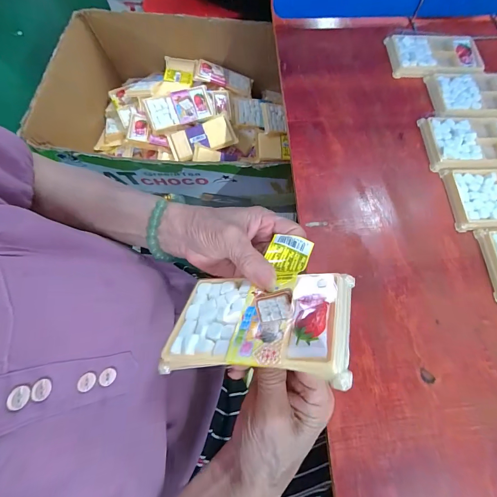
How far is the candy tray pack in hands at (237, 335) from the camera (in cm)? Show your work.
Edges: (161, 354), (352, 373)
True span ~ 13.9 cm
Span in the image = sqrt((352 - 161)**2 + (373 - 354)**2) = 192 px
Focal length ~ 290 px
Depth = focal length * true span / span in the image = 290 * 13.9 / 192 = 21.0 cm
